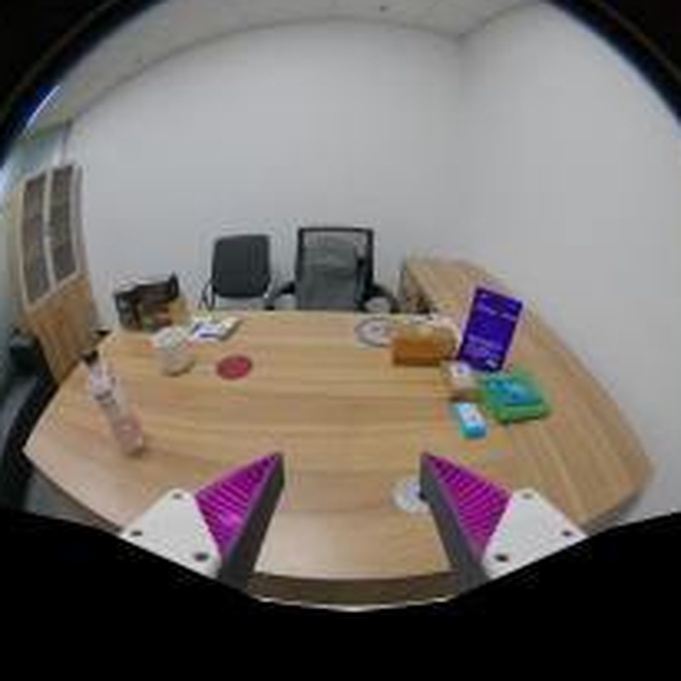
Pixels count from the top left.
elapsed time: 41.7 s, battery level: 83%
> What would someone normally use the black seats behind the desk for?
Sitting on
> What's the extra depth of the surface at (292,233) beyond the small white cup at (176,355) (mm)?
Close to 1244 millimeters.
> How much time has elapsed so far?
41.7 s
> Which is at a greater distance from the camera, the brown box at (421,345) or the slim pinkish bottle at (110,404)?
The brown box is deeper.
> hey which is further back, the purple upright sign at (490,322) or the point at (507,398)
The purple upright sign, it's more distant.
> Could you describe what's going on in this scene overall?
A two-fingered gripper is reaching over a wooden desk in what looks like an office, with a bottle, a white cup, a red disc and various packages spread across the top. Behind the desk are two dark chairs and plain white walls, and a wooden cabinet with glass doors stands to the left.
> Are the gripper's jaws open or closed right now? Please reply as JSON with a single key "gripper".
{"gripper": "open"}
> Where along the depth axis is the long wooden table at (299,428), counting from the camera (mm)?
Close to 498 millimeters.
